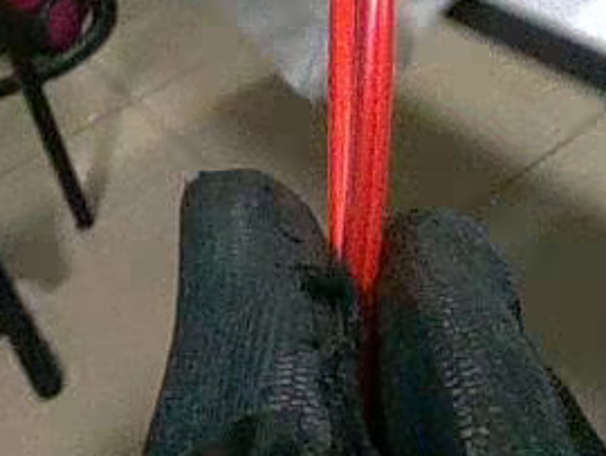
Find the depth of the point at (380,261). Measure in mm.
88 mm
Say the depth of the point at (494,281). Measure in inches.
3.2 in
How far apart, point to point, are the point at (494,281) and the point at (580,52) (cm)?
19.3 cm
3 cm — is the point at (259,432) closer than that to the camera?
no
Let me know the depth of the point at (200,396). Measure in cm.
6.3 cm
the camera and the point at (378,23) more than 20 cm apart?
no
